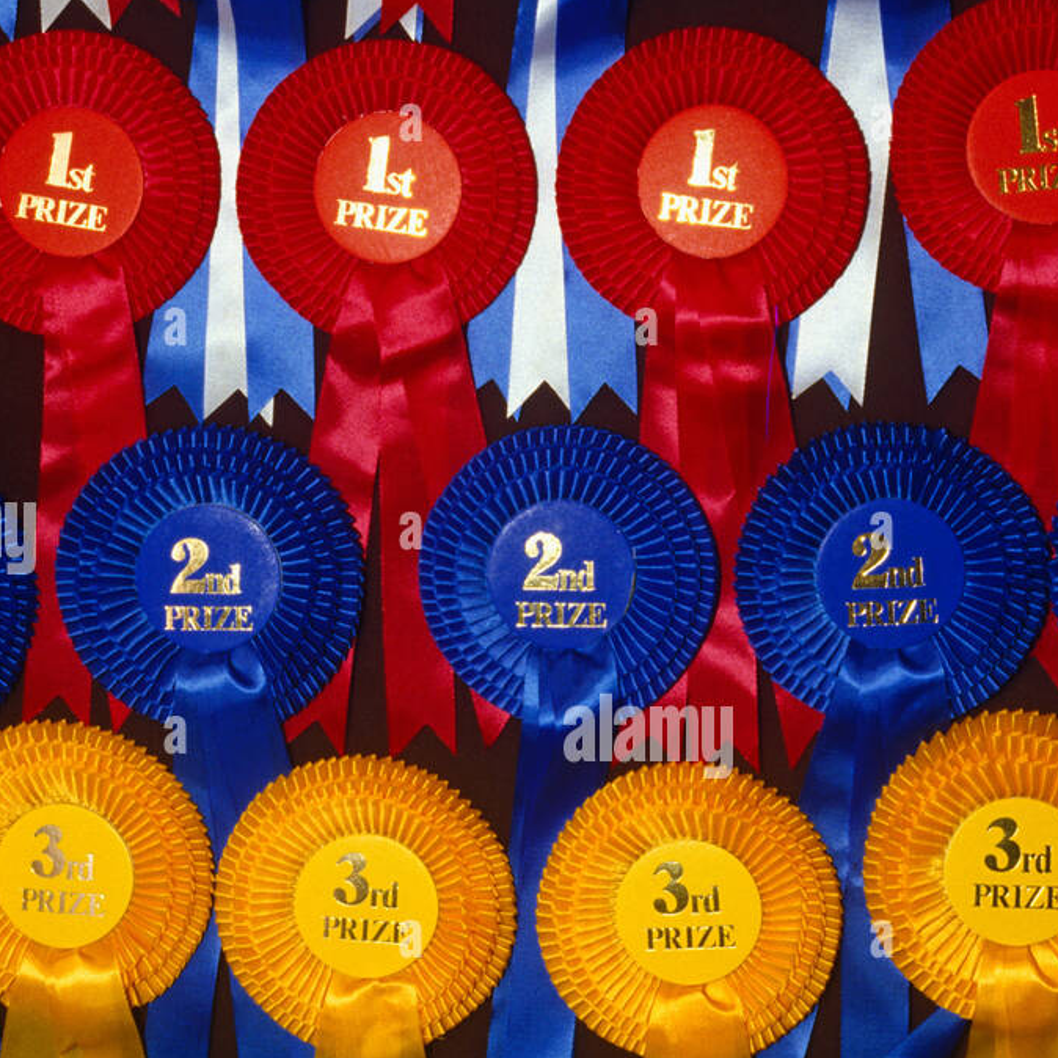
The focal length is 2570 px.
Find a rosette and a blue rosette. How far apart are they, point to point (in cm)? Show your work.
Rosette: pixel (716, 266), depth ≈ 92.4 cm
Blue rosette: pixel (879, 666), depth ≈ 92.2 cm
Difference across the image ≈ 15.6 cm
Depth difference = 92.4 - 92.2 = 0.2 cm
Total distance = √(difference across the image² + depth difference²) = √(15.6² + 0.2²) = 15.6 cm
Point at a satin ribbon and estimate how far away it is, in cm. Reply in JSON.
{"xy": [868, 82], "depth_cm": 92.4}
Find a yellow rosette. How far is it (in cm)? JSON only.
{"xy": [1021, 948], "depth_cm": 91.4}
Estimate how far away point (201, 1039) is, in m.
0.95
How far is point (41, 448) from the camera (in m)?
0.95
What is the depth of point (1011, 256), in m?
0.92
